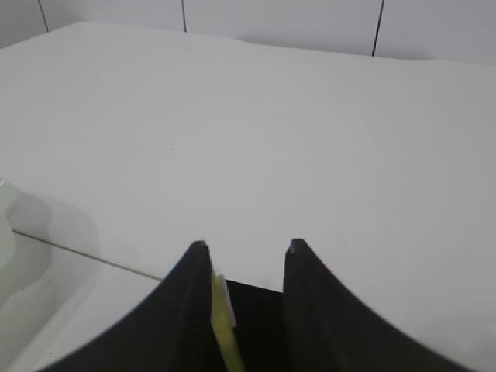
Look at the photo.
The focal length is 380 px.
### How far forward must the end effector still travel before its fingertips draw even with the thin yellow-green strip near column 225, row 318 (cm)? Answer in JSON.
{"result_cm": 2.6}

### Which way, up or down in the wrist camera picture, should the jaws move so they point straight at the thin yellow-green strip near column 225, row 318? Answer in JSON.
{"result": "down"}

